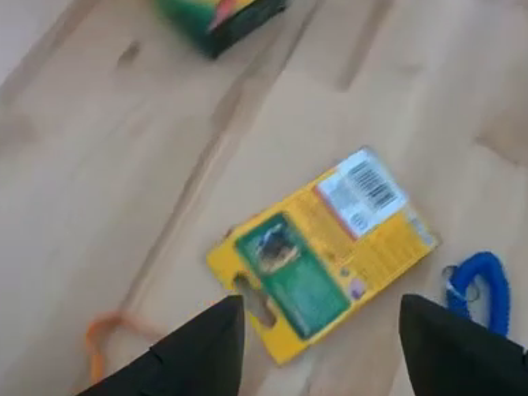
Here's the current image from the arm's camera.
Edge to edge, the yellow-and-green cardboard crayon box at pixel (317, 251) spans 0.070 meters.
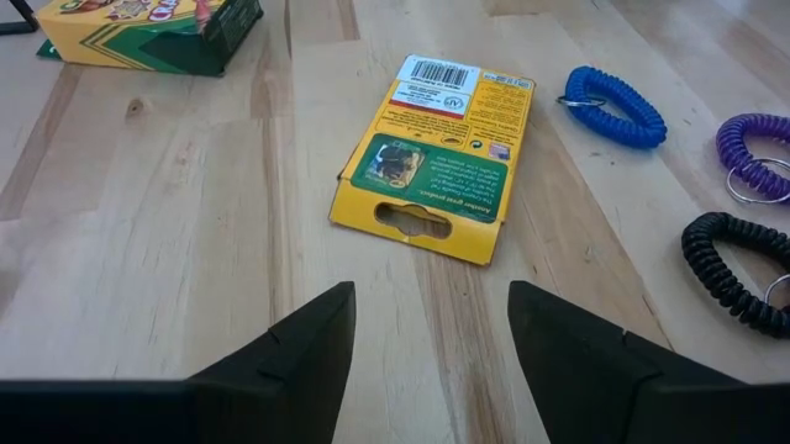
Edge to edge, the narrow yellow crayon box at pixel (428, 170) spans 0.069 meters.
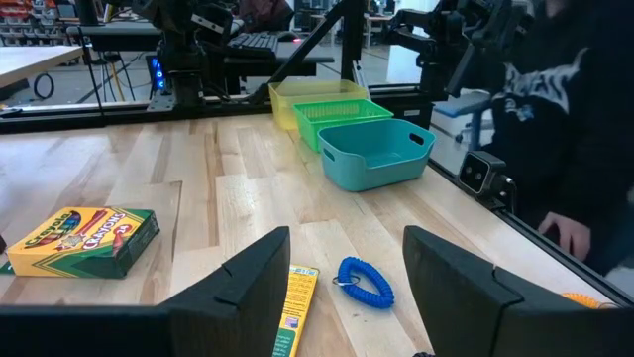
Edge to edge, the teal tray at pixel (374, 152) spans 0.149 meters.
